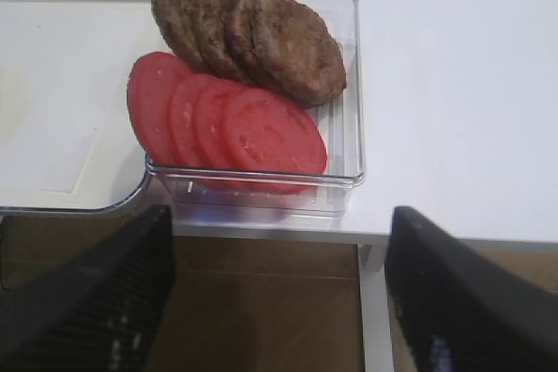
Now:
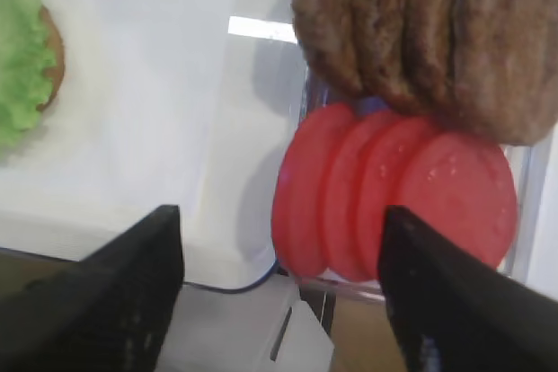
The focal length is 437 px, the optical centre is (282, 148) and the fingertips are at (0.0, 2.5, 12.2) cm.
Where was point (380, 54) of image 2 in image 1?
[208, 31]
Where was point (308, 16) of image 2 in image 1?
[160, 3]
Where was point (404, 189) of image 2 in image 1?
[232, 112]
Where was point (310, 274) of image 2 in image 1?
[166, 163]
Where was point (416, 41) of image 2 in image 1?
[229, 28]
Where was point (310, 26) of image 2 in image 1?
[161, 7]
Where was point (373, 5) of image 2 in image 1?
[201, 8]
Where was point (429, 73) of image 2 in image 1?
[238, 41]
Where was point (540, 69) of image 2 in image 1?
[314, 58]
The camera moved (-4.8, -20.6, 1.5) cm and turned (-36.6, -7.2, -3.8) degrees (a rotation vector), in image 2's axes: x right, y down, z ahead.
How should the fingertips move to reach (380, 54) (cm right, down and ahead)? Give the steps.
Same point in image 1: (208, 31)
Lens distortion: small
Corrected for the turn = (208, 31) rotated by (36.6, 7.2, 3.8) degrees = (266, -403)
Disparity in y = -403 - 54 = -457 px
Pixels from centre = -403 - 148 = -551 px
Depth = (focal length × move down - pixels from centre × move ahead) / disparity = (437 × (-20.6) - (-551) × 1.5) / (-457) = (-9002.2 - (-826.5)) / (-457) = -8175.7 / (-457) = 17.9 cm
Right of the camera = (x - centre x) × depth / focal length = (380 - 282) × 17.9 / 437 = 4.0 cm
Down from the camera = (y - centre y) × depth / focal length = (54 - 148) × 17.9 / 437 = -3.9 cm
Offset = (right, down, depth) - fingertips = (4.0, -3.9, 17.9) - (0.0, 2.5, 12.2) = (4.0, -6.4, 5.7) cm
If I closed now, would that point be between the fingertips? no
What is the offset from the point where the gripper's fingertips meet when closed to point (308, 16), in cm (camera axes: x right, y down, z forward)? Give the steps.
Same point in image 1: (160, 3)
Lens distortion: small
Corrected for the turn = (160, 3) rotated by (36.6, 7.2, 3.8) degrees = (190, -471)
Disparity in y = -471 - 16 = -487 px
Pixels from centre = -471 - 148 = -619 px
Depth = (focal length × move down - pixels from centre × move ahead) / disparity = (437 × (-20.6) - (-619) × 1.5) / (-487) = (-9002.2 - (-928.5)) / (-487) = -8073.7 / (-487) = 16.6 cm
Right of the camera = (x - centre x) × depth / focal length = (308 - 282) × 16.6 / 437 = 1.0 cm
Down from the camera = (y - centre y) × depth / focal length = (16 - 148) × 16.6 / 437 = -5.0 cm
Offset = (right, down, depth) - fingertips = (1.0, -5.0, 16.6) - (0.0, 2.5, 12.2) = (1.0, -7.5, 4.4) cm
If I closed now, would that point be between the fingertips? no
